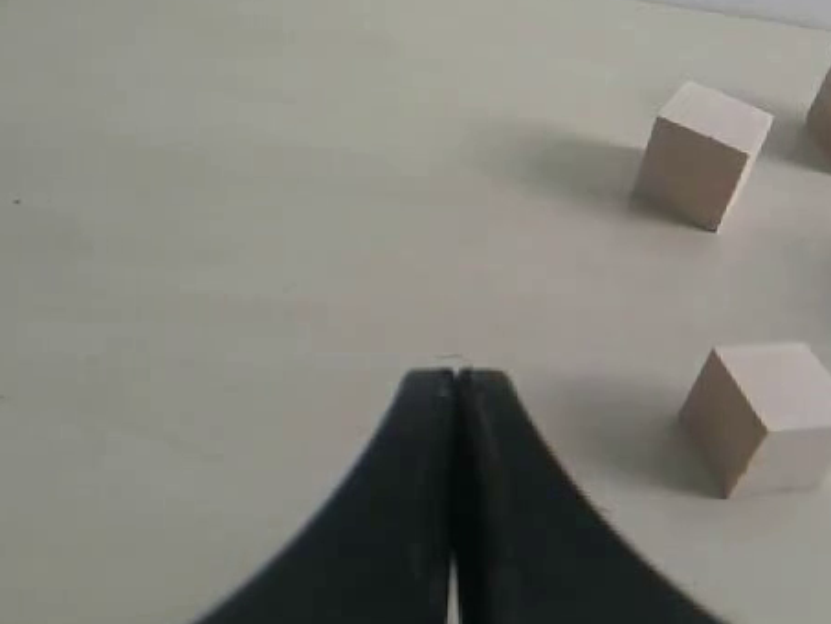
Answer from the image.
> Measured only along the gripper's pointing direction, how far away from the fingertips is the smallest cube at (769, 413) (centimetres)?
16.4 cm or so.
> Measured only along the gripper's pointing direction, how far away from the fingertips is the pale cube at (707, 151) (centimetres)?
31.6 cm or so.
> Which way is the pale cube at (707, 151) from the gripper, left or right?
I'd say right.
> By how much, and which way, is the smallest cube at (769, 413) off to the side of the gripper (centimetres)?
Estimate: 10.6 cm right.
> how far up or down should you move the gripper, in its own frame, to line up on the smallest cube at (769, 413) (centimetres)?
Move the gripper 10.7 cm down.
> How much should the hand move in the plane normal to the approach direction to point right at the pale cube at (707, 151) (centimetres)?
Move the gripper 12.0 cm right and 6.2 cm down.
